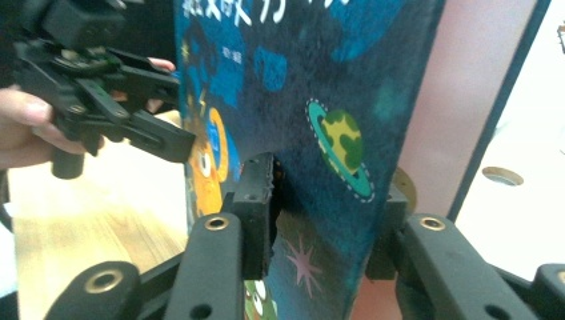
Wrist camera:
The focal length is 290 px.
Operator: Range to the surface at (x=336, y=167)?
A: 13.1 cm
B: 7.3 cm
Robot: B
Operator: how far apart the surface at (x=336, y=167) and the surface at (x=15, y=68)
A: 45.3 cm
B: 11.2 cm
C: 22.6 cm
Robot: C
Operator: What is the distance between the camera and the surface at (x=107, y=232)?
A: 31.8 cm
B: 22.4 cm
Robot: A
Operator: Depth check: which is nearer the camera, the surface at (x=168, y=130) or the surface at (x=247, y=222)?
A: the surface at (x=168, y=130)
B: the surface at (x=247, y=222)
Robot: B
